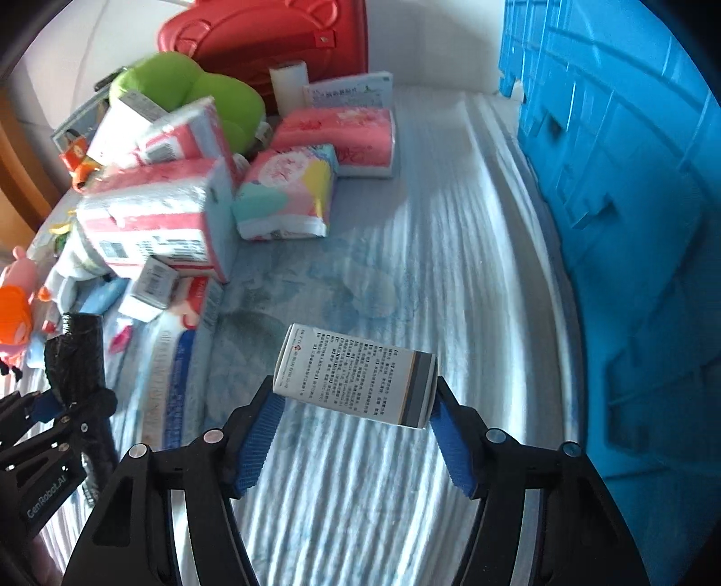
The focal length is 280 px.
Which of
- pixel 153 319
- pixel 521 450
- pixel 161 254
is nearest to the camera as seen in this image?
pixel 521 450

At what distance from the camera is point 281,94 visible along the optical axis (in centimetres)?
25.5

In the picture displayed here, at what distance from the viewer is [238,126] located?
24.0 cm

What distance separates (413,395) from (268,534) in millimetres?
134

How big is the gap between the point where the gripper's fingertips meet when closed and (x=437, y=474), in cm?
7.8

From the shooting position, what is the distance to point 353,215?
0.230 m

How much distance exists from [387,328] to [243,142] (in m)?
0.262

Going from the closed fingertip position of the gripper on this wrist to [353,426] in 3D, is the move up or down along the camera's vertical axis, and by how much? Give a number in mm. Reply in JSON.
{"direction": "down", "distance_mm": 34}

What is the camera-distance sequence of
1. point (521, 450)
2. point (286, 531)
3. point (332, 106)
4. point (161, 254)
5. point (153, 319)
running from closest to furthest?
point (521, 450), point (286, 531), point (161, 254), point (153, 319), point (332, 106)

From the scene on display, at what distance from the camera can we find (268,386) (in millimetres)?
100

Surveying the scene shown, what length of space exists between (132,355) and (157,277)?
0.265ft

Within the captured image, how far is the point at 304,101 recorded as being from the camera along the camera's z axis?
264 mm

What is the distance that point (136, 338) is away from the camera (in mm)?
185

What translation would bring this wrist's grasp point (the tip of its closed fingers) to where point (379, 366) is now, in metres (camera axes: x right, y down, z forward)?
(0.008, -0.015, -0.029)

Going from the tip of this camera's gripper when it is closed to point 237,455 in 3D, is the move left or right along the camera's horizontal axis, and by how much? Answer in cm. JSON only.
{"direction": "left", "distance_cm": 3.4}

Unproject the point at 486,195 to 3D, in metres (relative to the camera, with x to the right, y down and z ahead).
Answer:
(0.129, -0.110, 0.234)

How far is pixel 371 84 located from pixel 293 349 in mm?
349

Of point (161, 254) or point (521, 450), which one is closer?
point (521, 450)

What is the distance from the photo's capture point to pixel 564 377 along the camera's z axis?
152 millimetres

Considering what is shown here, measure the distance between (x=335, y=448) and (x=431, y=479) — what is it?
6.0cm

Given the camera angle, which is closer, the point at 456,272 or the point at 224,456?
the point at 224,456

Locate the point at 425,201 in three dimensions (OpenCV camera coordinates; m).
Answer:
(0.064, -0.097, 0.234)

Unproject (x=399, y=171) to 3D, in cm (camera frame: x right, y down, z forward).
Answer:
(4.5, -13.9, 25.6)

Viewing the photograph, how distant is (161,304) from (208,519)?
6.63 inches

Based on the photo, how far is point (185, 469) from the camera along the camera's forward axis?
0.055 m

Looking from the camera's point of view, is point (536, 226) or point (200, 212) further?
point (536, 226)

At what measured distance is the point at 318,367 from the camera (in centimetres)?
10.1
